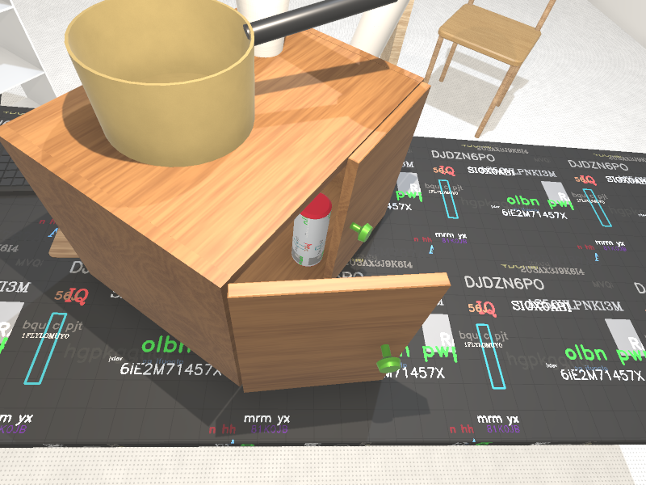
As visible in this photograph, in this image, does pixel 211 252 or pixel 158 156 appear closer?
pixel 211 252

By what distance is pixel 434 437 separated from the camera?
0.56 m

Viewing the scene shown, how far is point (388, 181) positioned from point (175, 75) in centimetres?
33.9

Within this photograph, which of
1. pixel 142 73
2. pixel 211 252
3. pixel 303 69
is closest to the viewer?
pixel 211 252

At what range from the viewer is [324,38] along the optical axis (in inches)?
23.42

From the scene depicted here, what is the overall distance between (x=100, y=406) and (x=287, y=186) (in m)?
0.39

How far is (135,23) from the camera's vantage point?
44.0 cm

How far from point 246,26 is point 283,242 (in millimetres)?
364

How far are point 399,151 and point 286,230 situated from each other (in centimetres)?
24.2

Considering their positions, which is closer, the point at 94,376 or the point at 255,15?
the point at 255,15

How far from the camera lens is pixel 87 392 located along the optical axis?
54.1 cm

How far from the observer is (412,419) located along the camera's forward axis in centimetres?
56.6

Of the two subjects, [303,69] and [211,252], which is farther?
[303,69]

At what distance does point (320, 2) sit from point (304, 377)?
44.3 centimetres

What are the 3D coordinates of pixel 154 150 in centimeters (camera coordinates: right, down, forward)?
(-16.4, -9.0, 39.5)

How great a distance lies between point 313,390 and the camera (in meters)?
0.57

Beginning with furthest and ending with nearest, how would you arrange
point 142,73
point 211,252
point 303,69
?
point 303,69 > point 142,73 > point 211,252

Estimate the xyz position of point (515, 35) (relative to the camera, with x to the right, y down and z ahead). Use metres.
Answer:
(0.977, -1.051, 2.054)

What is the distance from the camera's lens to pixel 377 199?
640mm

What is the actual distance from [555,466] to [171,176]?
1.51 metres

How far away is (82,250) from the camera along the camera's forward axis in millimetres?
554

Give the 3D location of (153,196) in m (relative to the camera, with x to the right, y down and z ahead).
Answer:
(-0.162, -0.044, 0.389)

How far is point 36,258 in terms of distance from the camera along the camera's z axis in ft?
2.12
